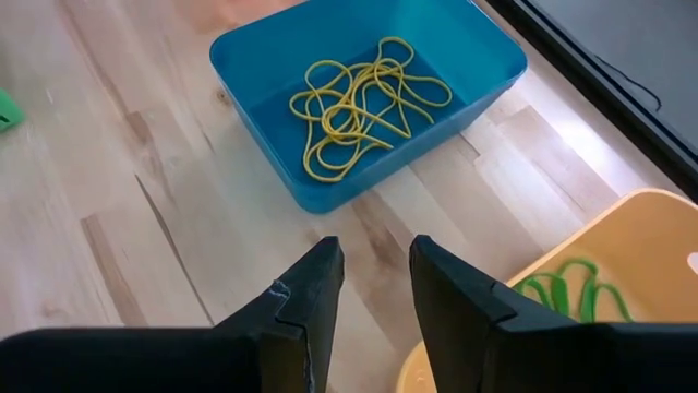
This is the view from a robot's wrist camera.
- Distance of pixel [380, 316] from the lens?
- Approx. 9.1 in
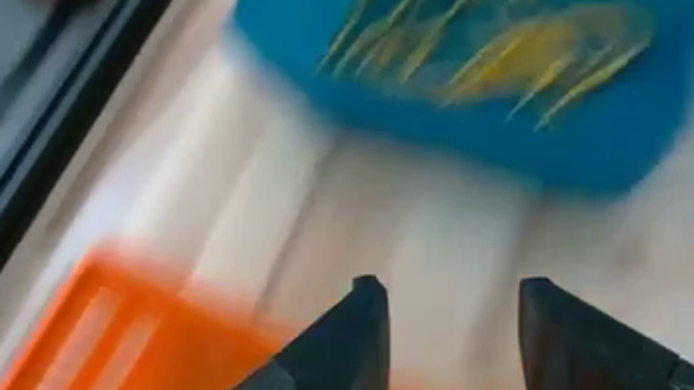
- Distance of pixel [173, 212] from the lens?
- Approx. 12.5 in
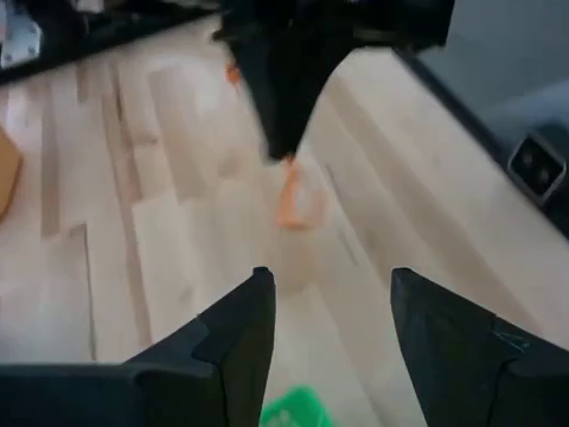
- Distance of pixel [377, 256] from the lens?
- Approx. 11.8 in
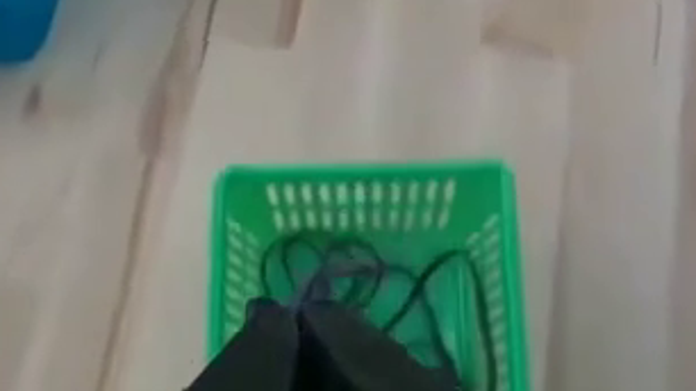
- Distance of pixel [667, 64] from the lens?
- Approx. 14.2 in
